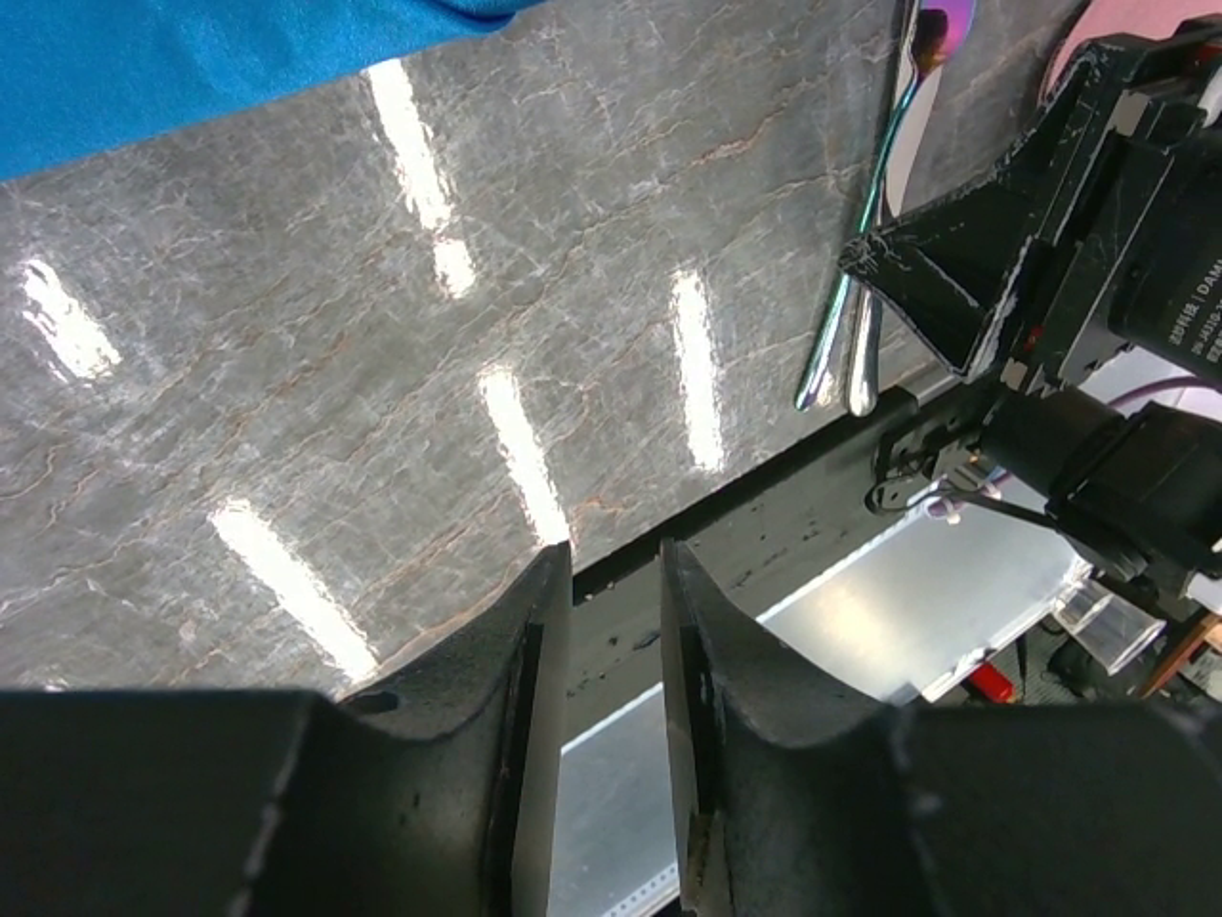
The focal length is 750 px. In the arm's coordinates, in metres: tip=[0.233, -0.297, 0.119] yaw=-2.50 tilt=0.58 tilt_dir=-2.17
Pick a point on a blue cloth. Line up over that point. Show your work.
Blue cloth: pixel (100, 75)
Where the gripper would land: (417, 317)
Error right in the image ≈ -0.055 m
Error up in the image ≈ 0.076 m
Image right, in the arm's axes = (cos(yaw), sin(yaw)) = (cos(-2.50), sin(-2.50)) = (-0.801, -0.598)
Image up, in the arm's axes = (-sin(yaw), cos(yaw)) = (0.598, -0.801)
Move = error right × image right + error up × image up = -0.055 × (-0.801, -0.598) + 0.076 × (0.598, -0.801) = (0.090, -0.028) m
New position = tip + move = (0.233, -0.297) + (0.090, -0.028) = (0.323, -0.325) m
Length of the move = √(0.090² + (-0.028)²) = 0.094 m
Lined up before the move (within 0.02 m)? 0.094 ≥ 0.02, so no
